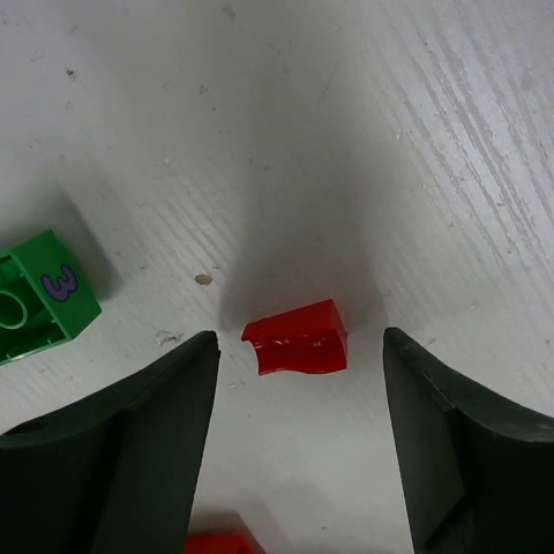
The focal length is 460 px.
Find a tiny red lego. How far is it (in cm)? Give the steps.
Position in the image: (305, 339)
Opposite edges: (287, 313), (304, 371)
Size in pixels = √((304 − 287)² + (371 − 313)²) = 60 px
Physical size ≈ 2.0 cm
Distance = focal length × physical size / size in pixels = 460 × 2.0 / 60 = 15.3 cm
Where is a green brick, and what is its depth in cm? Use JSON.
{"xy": [25, 300], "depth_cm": 13.6}
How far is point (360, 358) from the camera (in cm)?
16.1
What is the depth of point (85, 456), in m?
0.065
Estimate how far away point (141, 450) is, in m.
0.084
